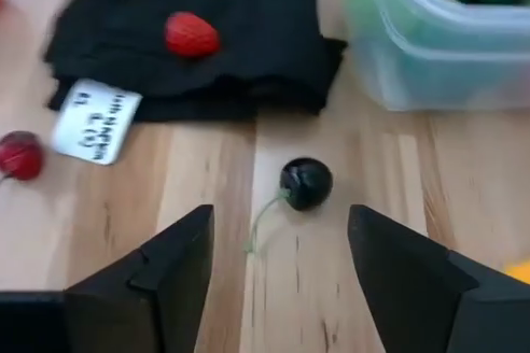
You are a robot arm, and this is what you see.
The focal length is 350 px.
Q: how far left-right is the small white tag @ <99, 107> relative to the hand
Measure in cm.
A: left: 9.5
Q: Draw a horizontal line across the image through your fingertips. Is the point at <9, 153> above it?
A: Yes.
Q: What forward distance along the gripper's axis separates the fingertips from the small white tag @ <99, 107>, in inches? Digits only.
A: 3.5
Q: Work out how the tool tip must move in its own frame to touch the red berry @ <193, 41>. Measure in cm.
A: left: 4.5, up: 5.3, forward: 10.4
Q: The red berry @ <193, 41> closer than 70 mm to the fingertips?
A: No.
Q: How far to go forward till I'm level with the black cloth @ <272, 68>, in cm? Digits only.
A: 7.4
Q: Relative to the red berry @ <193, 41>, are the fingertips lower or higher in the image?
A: Lower.
